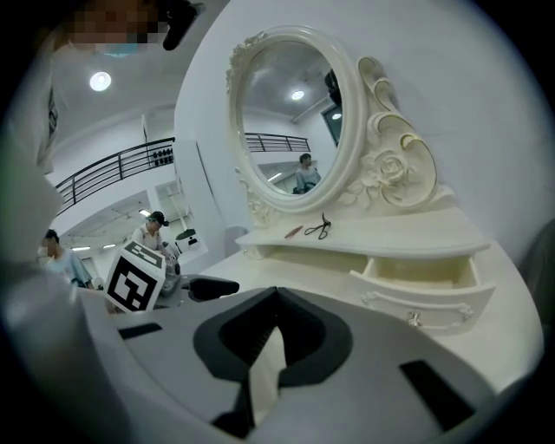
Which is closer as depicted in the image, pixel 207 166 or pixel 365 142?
pixel 365 142

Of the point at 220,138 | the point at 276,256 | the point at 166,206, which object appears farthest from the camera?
the point at 166,206

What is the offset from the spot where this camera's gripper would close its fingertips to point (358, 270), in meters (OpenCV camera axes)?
(0.178, 0.051, 0.144)

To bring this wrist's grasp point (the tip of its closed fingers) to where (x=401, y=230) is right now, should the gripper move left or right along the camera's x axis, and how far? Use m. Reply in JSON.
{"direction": "right", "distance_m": 0.206}

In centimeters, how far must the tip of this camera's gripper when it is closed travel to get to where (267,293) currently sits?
1.2

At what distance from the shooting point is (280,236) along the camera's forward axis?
1.272ft

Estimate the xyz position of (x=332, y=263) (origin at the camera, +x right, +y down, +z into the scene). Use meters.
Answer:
(0.135, 0.105, 0.314)

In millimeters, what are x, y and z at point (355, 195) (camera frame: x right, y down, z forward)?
(172, -61, 272)

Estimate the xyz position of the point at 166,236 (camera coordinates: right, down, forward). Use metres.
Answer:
(-2.403, 0.298, 2.261)

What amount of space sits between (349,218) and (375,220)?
2.62 inches

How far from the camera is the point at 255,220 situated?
615 millimetres

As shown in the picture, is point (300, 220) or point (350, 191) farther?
point (300, 220)

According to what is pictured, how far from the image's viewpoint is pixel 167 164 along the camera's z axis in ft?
8.277

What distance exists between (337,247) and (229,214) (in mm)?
951

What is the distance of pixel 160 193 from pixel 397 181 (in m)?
4.227

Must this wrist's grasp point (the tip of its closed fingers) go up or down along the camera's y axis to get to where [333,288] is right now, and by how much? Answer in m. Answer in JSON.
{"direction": "down", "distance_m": 0.079}

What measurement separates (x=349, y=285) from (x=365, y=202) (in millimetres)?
180

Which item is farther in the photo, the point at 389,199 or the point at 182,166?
the point at 182,166

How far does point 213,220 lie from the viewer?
1.162 m

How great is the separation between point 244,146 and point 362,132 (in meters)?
0.491

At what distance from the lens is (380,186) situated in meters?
0.220

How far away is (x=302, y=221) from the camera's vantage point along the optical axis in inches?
16.36

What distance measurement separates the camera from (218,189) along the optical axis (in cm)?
100.2

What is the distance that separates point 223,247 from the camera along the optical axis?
1.191m

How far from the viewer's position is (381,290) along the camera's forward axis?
115 mm

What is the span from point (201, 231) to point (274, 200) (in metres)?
0.965

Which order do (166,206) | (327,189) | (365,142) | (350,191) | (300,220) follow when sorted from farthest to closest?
(166,206), (300,220), (327,189), (350,191), (365,142)
